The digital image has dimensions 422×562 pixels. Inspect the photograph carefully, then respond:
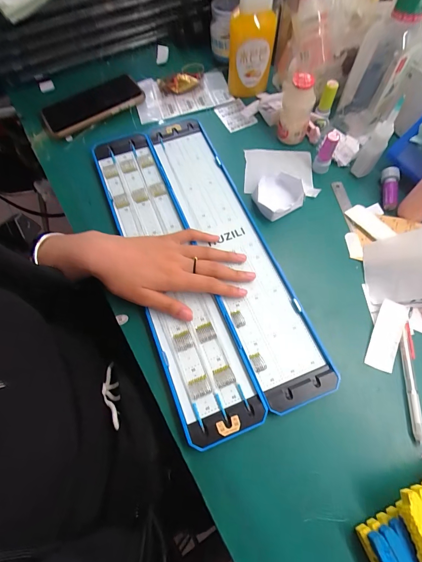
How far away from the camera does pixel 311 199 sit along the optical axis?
17.36 inches

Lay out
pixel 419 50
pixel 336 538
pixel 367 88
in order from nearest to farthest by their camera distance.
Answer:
pixel 336 538
pixel 419 50
pixel 367 88

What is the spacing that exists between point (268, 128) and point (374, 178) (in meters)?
0.18

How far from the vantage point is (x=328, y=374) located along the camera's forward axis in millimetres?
332

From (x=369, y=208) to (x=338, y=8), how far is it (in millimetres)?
279

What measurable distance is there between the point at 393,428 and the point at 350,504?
3.51 inches

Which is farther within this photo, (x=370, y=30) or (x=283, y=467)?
(x=370, y=30)

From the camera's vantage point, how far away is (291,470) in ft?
1.02

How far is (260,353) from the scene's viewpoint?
0.35 meters

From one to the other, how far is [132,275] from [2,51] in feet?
1.41

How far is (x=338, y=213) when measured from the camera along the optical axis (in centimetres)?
43.1

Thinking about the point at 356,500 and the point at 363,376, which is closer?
the point at 356,500

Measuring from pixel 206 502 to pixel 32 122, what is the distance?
59.6 cm

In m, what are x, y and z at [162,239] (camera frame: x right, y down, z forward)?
(-0.062, -0.053, 0.383)

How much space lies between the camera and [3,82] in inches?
19.59

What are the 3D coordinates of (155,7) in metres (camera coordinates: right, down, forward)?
(-0.094, -0.458, 0.501)

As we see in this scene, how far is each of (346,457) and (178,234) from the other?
31.5 centimetres

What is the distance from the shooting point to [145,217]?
0.42 m

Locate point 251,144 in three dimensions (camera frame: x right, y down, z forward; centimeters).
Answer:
(6.5, -22.1, 48.6)

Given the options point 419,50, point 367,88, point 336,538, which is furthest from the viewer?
point 367,88

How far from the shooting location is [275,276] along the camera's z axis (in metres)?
0.39

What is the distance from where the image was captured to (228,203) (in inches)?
16.88

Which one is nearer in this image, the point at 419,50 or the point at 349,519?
the point at 349,519
